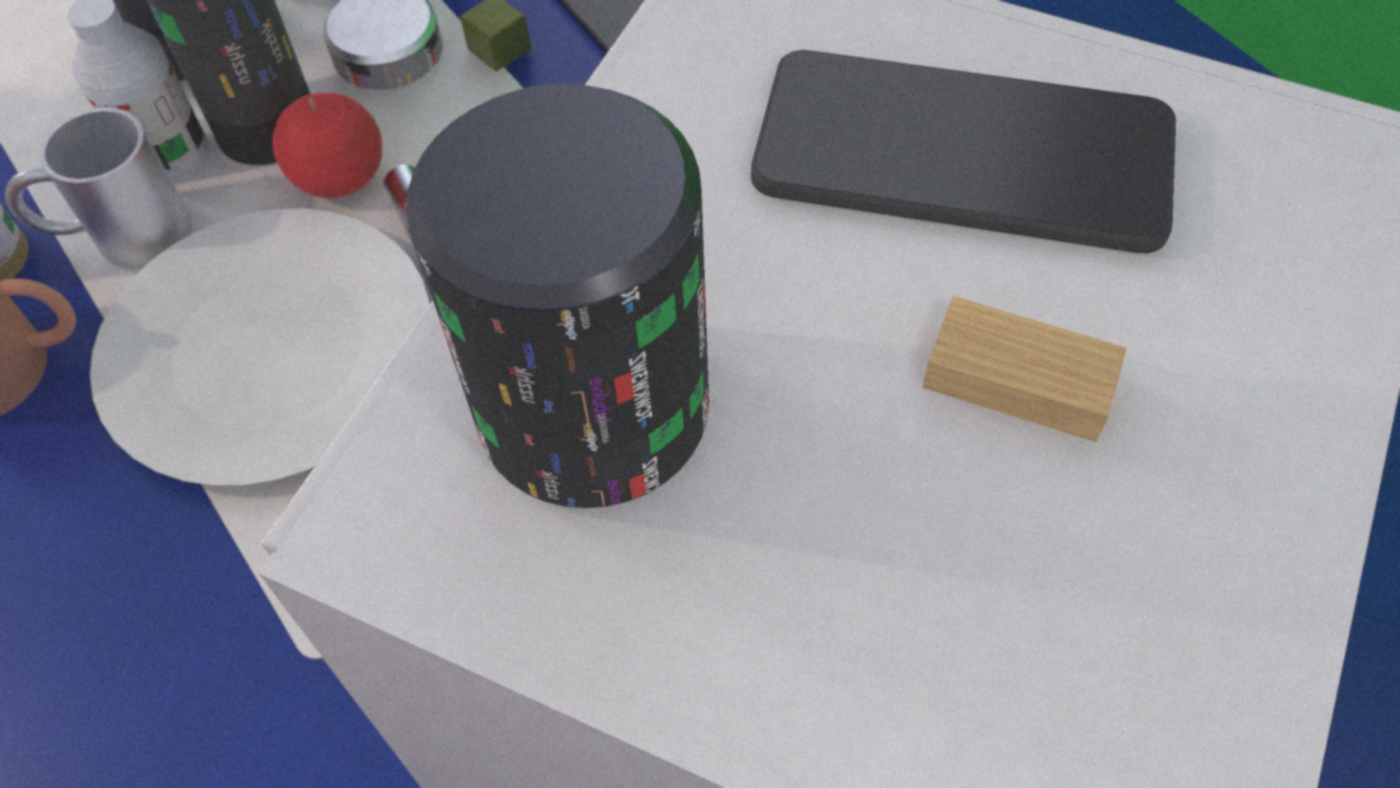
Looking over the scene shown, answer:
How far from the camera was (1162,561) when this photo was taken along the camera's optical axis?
376mm

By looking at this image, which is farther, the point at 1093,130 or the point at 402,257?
the point at 402,257

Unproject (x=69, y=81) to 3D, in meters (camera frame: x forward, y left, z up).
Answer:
(0.980, 0.485, 0.240)

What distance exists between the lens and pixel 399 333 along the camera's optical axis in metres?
0.830

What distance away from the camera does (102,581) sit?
75.6 cm

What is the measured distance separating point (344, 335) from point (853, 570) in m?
0.549

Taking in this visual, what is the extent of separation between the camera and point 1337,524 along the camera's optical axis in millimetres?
381

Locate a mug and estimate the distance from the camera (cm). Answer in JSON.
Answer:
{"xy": [113, 201], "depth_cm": 82.4}

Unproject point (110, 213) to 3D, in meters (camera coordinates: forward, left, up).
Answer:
(0.831, 0.385, 0.118)

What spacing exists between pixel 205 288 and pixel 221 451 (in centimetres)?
13.6

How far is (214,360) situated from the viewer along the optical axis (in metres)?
0.832

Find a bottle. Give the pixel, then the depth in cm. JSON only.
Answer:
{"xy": [136, 84], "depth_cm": 84.5}

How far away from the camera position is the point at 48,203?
914 mm

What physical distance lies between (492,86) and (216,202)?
0.717 ft

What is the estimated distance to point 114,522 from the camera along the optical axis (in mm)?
777

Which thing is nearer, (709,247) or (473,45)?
(709,247)

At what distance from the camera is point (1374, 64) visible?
87.9 centimetres

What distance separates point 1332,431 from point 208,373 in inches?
26.43

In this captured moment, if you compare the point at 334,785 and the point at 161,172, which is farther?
the point at 161,172
